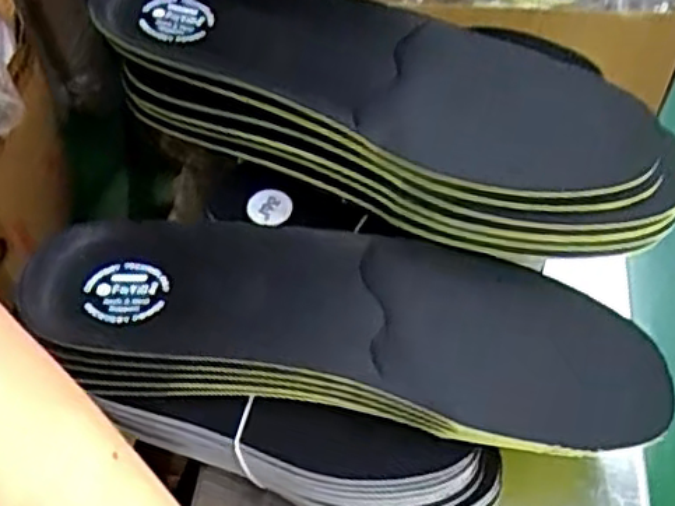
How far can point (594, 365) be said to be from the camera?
0.402 meters

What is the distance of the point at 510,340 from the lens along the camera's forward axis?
41.4 cm

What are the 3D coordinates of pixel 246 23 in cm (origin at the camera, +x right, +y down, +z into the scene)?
(-5.4, -13.6, 49.4)

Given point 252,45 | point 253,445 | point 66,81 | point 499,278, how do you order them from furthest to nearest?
point 66,81 → point 252,45 → point 499,278 → point 253,445

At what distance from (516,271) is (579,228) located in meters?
0.039

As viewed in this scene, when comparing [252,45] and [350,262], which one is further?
[252,45]

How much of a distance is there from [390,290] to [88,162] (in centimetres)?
156.1

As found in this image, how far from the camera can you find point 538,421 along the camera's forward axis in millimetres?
384

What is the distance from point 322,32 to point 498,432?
0.798ft

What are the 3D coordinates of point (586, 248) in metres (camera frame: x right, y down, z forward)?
(0.127, -0.002, 0.430)

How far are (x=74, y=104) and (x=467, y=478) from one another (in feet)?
5.230

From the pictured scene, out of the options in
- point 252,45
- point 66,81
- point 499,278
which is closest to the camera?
point 499,278

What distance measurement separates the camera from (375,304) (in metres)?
0.417

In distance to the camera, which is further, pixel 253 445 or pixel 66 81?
pixel 66 81

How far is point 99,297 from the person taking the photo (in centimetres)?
42.0

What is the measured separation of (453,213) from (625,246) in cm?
8.9

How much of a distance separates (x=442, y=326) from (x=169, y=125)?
20.2 centimetres

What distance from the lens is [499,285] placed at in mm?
436

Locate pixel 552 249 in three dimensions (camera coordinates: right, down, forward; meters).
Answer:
(0.110, -0.002, 0.432)

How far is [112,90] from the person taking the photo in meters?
1.782

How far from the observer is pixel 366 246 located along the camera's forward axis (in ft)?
1.430

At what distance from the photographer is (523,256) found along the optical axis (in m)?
0.437

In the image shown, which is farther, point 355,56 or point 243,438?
point 355,56
